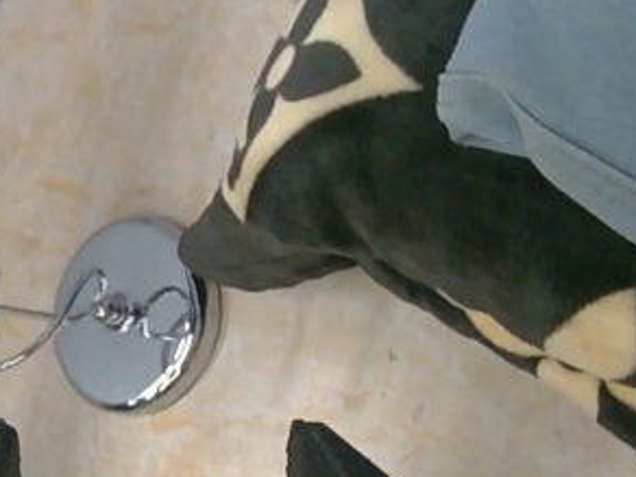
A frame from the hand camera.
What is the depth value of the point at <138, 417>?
~23.9 inches

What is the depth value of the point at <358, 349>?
~21.2 inches

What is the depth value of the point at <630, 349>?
~13.2 inches

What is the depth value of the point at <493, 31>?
~11.3 inches

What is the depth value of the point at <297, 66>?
~15.6 inches

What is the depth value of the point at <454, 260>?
~14.5 inches

